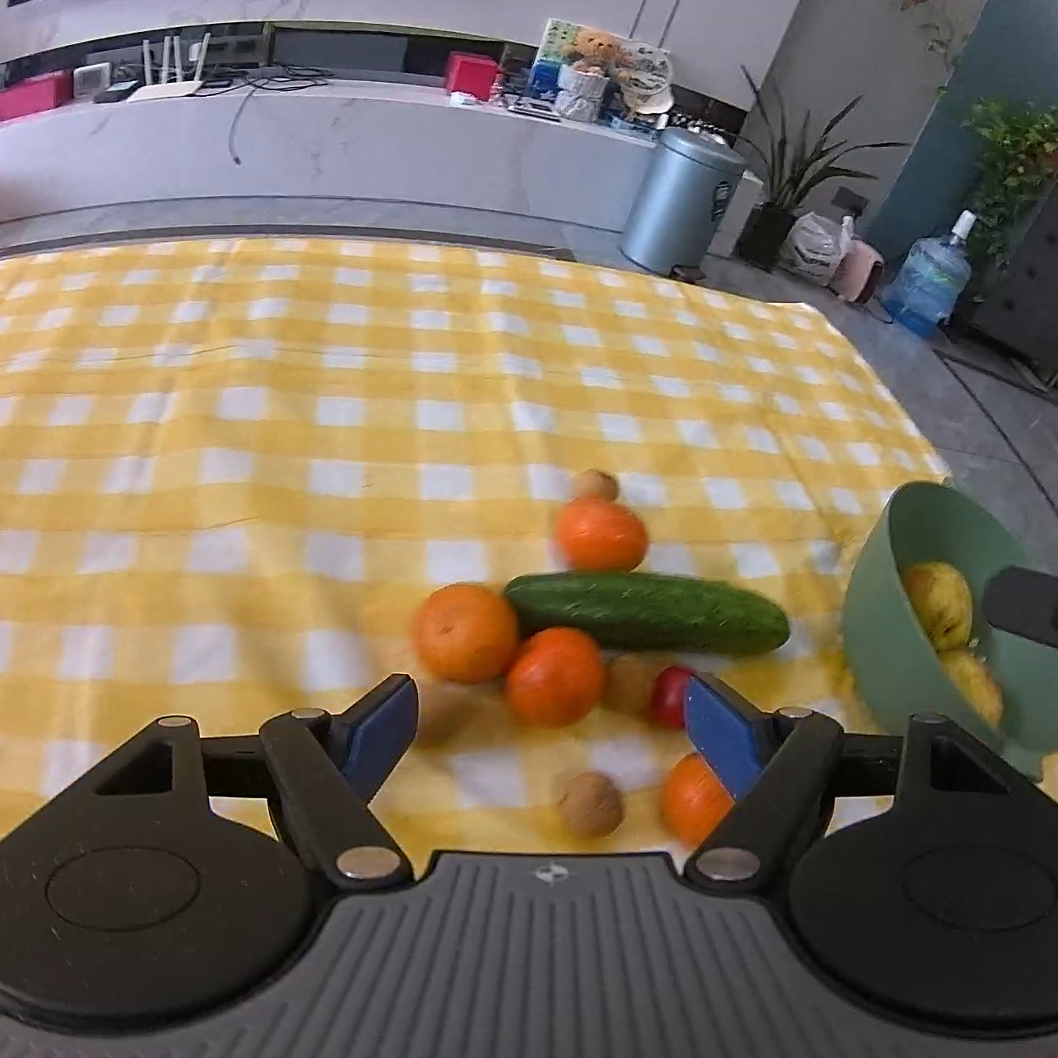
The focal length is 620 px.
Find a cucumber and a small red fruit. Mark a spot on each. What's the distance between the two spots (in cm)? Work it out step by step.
Cucumber: pixel (627, 612), depth ≈ 27.6 cm
Small red fruit: pixel (668, 693), depth ≈ 27.1 cm
Offset in the image plane ≈ 4.2 cm
Depth offset = 27.6 - 27.1 = 0.5 cm
Distance = √(offset in the image plane² + depth offset²) = √(4.2² + 0.5²) = 4.2 cm
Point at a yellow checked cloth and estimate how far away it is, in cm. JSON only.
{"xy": [185, 478], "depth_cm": 28.5}
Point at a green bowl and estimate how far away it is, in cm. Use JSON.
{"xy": [928, 522], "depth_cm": 35.6}
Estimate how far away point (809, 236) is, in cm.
180.8
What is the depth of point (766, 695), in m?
0.30
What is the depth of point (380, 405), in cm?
36.2
